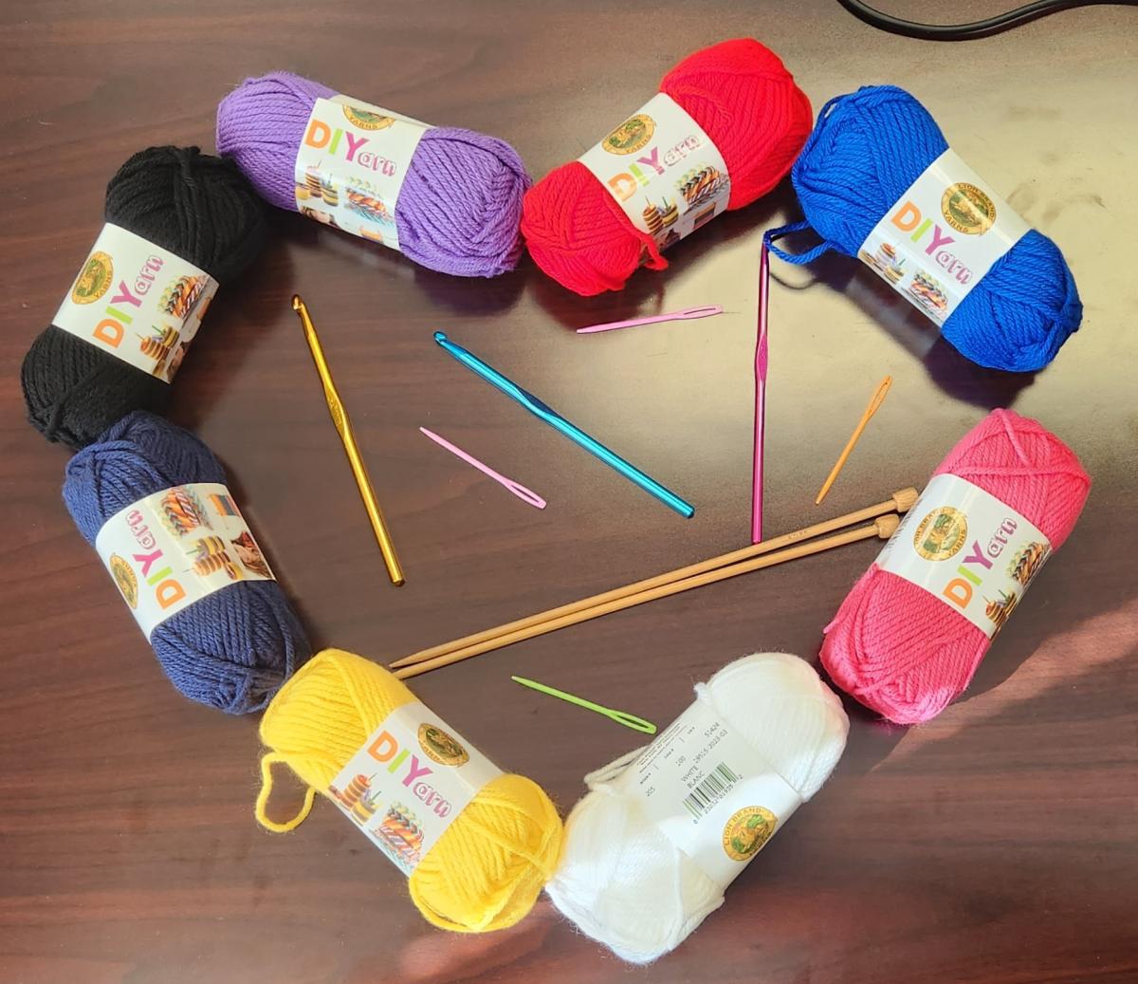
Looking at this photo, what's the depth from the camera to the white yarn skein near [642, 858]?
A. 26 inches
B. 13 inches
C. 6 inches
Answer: A
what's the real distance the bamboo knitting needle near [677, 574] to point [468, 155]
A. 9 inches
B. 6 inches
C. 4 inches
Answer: A
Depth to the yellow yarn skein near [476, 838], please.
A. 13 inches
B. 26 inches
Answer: B
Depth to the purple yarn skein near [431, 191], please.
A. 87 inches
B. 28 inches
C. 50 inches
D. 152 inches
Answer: B
